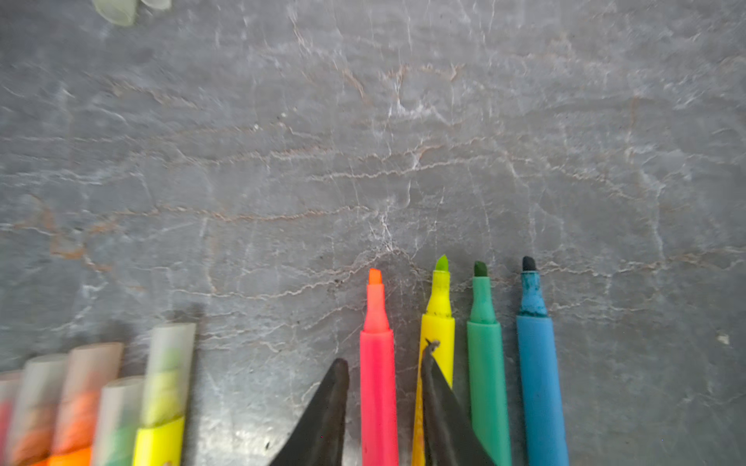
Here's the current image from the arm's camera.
Q: For alignment with the green pen seen at [490, 424], how should the TCP move sideways and vertically in the tool frame?
A: 4.6cm to the right; 3.1cm down
Q: Looking through the gripper camera, what's the vertical distance between the gripper's aim line and the yellow pen seen at [159, 439]?
A: 2.9cm down
Q: How far sideways must you move the gripper to be aligned with the yellow pen seen at [159, 439]?
A: 8.6cm to the left
